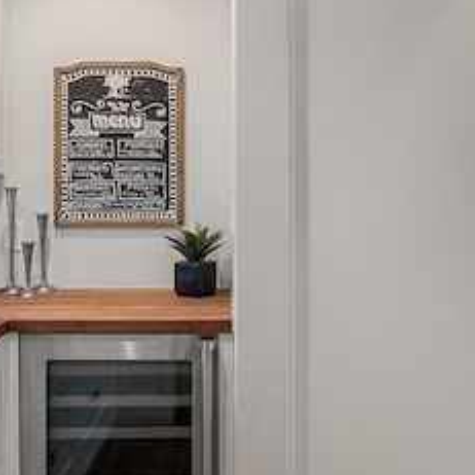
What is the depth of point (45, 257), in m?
2.708
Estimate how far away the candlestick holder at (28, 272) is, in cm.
261.1
